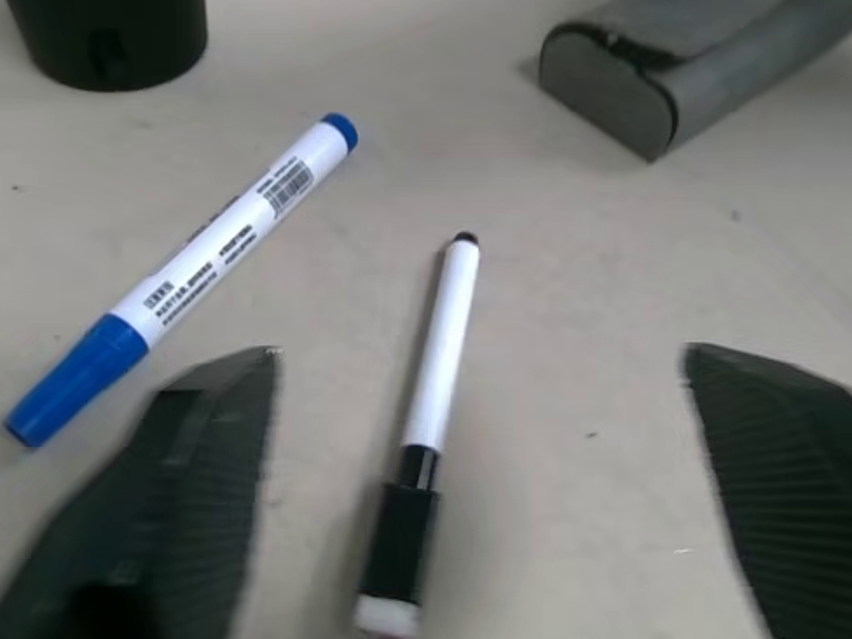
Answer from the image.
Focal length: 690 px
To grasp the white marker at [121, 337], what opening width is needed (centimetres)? About 1.2cm across.
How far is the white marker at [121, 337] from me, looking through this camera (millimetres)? The white marker at [121, 337] sits about 155mm away.
